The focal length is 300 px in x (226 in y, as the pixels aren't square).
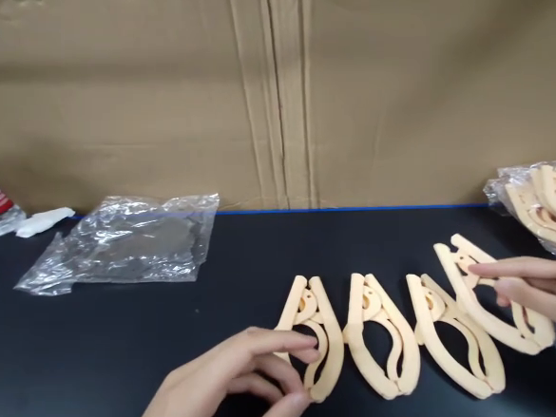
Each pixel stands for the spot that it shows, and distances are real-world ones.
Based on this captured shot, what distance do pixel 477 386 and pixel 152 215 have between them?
1.379ft

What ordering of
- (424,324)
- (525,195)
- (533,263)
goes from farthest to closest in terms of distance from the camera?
1. (525,195)
2. (424,324)
3. (533,263)

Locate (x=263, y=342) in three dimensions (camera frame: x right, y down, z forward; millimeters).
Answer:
(-7, 104, 193)

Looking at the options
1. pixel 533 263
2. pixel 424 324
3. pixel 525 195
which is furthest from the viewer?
pixel 525 195

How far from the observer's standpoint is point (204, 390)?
0.589 ft

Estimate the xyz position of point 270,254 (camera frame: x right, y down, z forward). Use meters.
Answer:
(-0.006, 0.068, 0.357)

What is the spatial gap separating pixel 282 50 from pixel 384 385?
40.8 cm

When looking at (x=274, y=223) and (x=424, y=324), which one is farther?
(x=274, y=223)

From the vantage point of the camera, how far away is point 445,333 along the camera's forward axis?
263 mm

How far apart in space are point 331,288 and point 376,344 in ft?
0.249

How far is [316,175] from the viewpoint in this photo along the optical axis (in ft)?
1.343

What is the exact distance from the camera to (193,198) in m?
0.464

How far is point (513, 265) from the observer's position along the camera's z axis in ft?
0.759

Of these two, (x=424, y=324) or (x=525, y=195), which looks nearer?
(x=424, y=324)

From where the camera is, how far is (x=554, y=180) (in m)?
0.327

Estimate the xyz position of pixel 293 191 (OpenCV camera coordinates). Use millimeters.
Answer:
(25, -35, 443)

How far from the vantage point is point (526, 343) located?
21.6 centimetres

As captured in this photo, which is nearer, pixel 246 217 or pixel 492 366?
pixel 492 366

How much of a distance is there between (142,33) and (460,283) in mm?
456

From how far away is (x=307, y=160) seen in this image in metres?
0.394

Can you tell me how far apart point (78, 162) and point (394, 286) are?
44.9cm

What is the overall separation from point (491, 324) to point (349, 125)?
299 mm

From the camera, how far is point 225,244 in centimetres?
38.7
